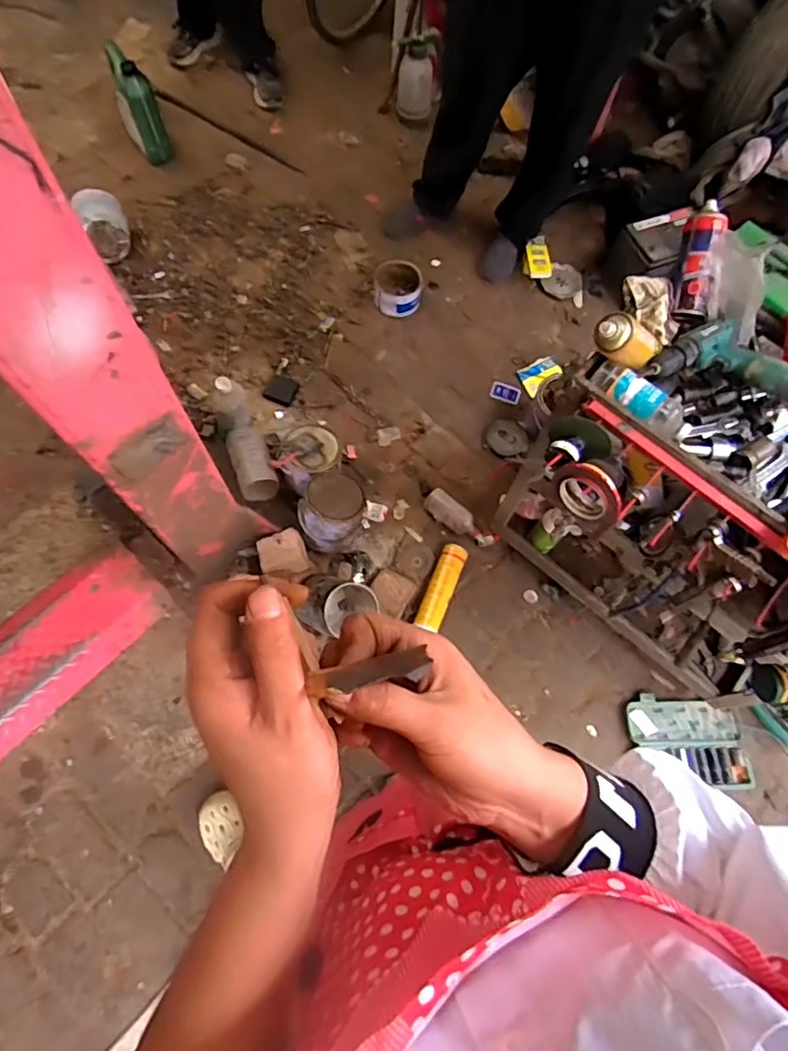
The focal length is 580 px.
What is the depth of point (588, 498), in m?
0.913
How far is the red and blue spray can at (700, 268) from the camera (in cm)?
94.4
